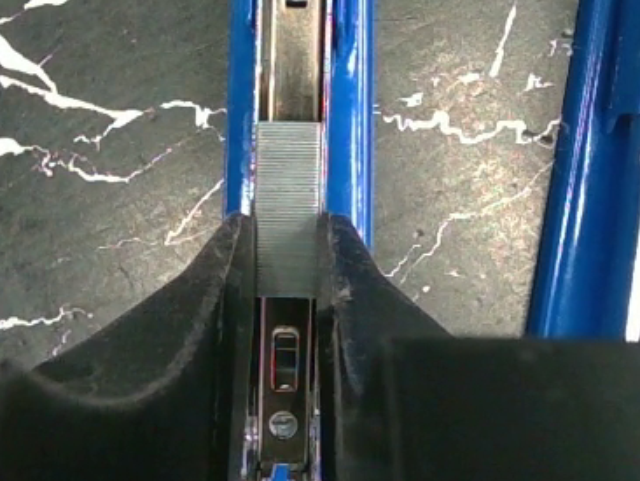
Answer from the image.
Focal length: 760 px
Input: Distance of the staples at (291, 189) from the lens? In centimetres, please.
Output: 14.6 cm
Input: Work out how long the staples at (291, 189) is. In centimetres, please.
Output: 3.4 cm
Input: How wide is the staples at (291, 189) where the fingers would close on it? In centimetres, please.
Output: 1.3 cm
